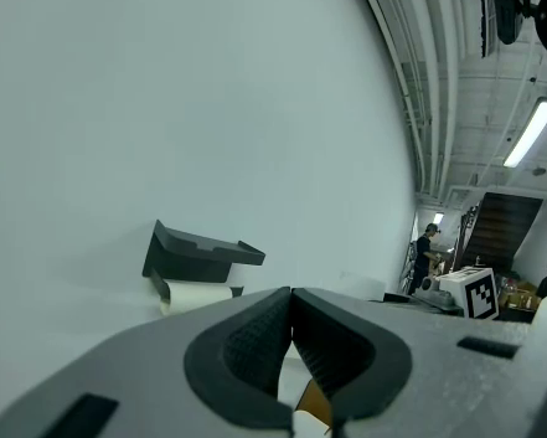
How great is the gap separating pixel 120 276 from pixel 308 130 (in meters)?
0.535

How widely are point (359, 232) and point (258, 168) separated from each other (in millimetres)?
740

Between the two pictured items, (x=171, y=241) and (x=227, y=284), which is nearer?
(x=171, y=241)

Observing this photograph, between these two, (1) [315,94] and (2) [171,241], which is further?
(1) [315,94]

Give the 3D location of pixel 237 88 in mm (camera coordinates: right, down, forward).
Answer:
(-74, -253, 313)

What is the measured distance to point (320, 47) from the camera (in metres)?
0.454

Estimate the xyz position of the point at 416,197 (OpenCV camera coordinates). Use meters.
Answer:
(2.857, -0.371, 3.154)

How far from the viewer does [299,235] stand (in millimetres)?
547

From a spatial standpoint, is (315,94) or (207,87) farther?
(315,94)

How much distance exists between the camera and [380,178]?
106.8 centimetres

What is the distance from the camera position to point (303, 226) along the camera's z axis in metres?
0.553

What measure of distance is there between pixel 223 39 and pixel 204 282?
47.8cm

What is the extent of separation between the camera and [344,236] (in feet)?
2.598

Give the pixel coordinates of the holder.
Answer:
[190, 257]

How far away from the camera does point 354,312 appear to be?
74mm

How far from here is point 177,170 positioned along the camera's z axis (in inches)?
11.03

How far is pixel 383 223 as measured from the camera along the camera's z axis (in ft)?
4.386

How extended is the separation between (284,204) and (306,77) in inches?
14.67
